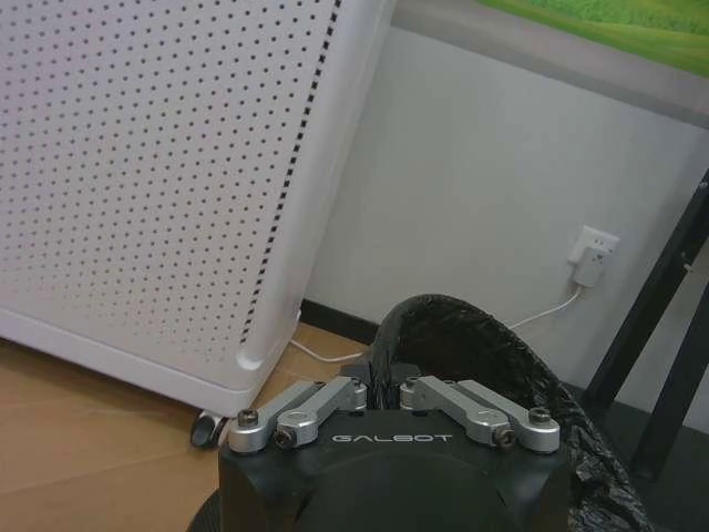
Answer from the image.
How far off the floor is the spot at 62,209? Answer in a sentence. It's 25.4 cm up.
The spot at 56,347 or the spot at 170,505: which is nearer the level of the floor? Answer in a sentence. It's the spot at 170,505.
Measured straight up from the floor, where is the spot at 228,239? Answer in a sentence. It's 28.8 cm up.
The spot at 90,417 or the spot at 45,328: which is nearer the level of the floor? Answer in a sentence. The spot at 90,417 is lower.
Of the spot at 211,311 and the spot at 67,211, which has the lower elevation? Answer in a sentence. It's the spot at 211,311.
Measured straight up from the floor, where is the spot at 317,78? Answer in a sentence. It's 48.7 cm up.
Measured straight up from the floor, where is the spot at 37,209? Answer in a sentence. It's 24.2 cm up.
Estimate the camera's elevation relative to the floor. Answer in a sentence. The camera is at 44.6 cm.
